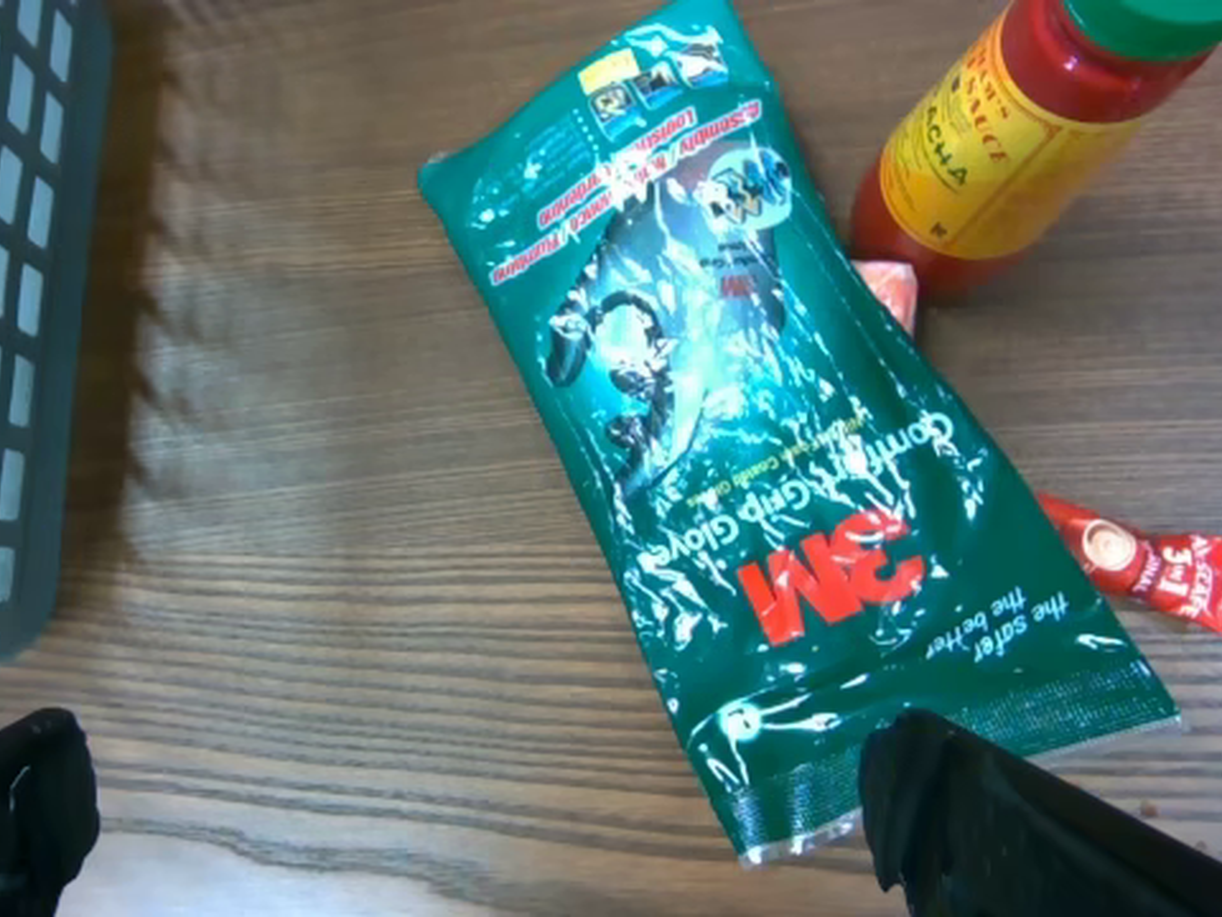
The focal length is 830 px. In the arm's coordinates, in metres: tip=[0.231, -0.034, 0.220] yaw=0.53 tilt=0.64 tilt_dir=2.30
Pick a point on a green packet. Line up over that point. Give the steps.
Green packet: pixel (854, 584)
Spot straight below the gripper: (571, 650)
Offset right in the image: about 0.094 m
Offset up in the image: about 0.025 m
Image right, in the arm's axes = (cos(yaw), sin(yaw)) = (cos(0.53), sin(0.53)) = (0.863, 0.506)
Image up, in the arm's axes = (-sin(yaw), cos(yaw)) = (-0.506, 0.863)
Move = offset right * image right + offset up * image up = 0.094 * (0.863, 0.506) + 0.025 * (-0.506, 0.863) = (0.068, 0.069) m
Goal = tip + move = (0.231, -0.034) + (0.068, 0.069) = (0.299, 0.035) m
Distance to move = sqrt(0.068^2 + 0.069^2) = 0.097 m
Lined up before moving (within 0.02 m)? 0.097 >= 0.02, so no
